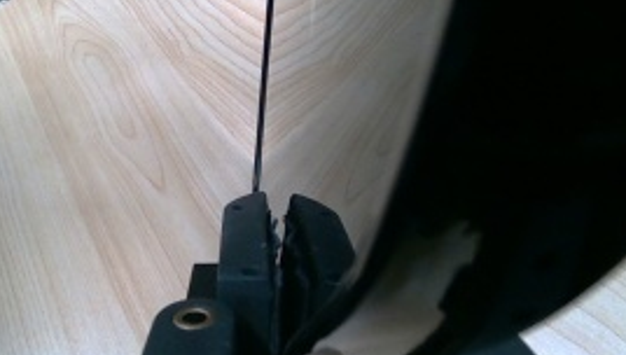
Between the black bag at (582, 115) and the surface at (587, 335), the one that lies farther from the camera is the surface at (587, 335).
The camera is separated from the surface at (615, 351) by 19.5cm.
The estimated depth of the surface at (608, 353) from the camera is 19.5cm.
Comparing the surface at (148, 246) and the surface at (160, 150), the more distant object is the surface at (160, 150).
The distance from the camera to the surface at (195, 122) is 29.0cm.
